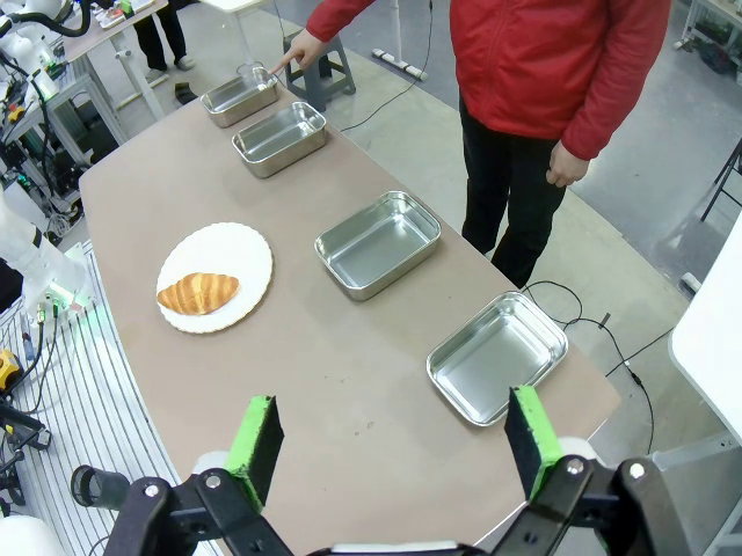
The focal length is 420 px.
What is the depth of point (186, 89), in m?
2.48
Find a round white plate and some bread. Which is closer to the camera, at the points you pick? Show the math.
Round white plate: at (227, 248), depth ~ 73.3 cm
Bread: at (199, 294), depth ~ 64.7 cm
Compare the depths: 64.7 < 73.3
Closer to the camera: bread
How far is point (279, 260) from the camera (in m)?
0.71
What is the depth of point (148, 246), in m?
0.77
